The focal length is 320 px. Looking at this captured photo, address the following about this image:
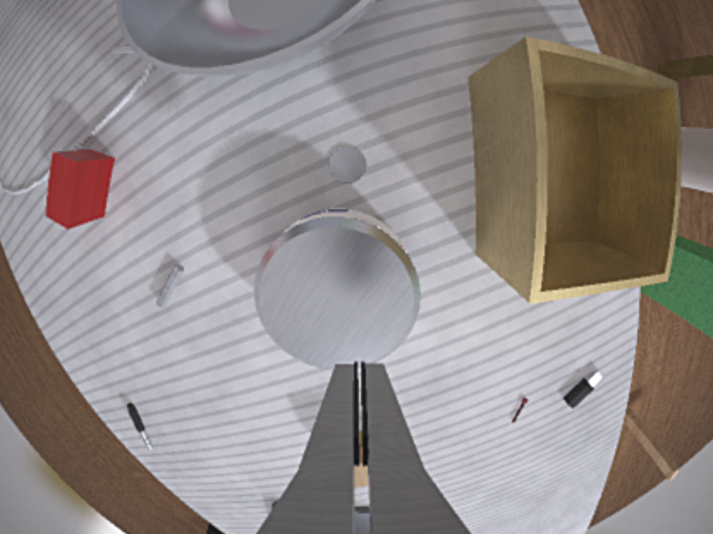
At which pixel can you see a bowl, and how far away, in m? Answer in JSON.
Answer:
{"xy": [244, 0], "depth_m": 0.131}

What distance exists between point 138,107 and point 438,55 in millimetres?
184

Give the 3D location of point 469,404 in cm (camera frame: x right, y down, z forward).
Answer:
(8.7, 10.6, 22.0)

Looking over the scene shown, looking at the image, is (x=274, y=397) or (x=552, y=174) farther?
(x=274, y=397)

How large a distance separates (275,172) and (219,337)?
117mm

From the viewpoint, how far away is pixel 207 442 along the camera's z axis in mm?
241

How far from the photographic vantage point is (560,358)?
0.207 m

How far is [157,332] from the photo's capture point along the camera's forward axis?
8.00 inches

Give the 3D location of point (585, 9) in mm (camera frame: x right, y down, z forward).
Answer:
(953, -1104, 789)

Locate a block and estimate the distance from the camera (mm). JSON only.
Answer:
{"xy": [78, 186], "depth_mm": 137}

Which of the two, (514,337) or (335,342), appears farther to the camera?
(514,337)

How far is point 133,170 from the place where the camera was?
0.166m

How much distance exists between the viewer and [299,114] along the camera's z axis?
158 millimetres

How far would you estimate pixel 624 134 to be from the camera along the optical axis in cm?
12.7

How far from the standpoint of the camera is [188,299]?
0.194 m

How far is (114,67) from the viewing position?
0.142 metres

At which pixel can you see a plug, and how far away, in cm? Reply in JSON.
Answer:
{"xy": [581, 388], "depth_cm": 20.8}

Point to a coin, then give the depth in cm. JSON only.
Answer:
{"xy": [347, 165], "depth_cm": 16.5}

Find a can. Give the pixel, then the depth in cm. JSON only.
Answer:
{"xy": [337, 289], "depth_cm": 15.2}

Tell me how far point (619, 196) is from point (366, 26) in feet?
0.578

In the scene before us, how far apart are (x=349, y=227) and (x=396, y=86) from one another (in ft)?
0.273

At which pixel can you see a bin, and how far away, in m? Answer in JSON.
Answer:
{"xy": [588, 170], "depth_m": 0.160}

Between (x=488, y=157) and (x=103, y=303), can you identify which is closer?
(x=488, y=157)
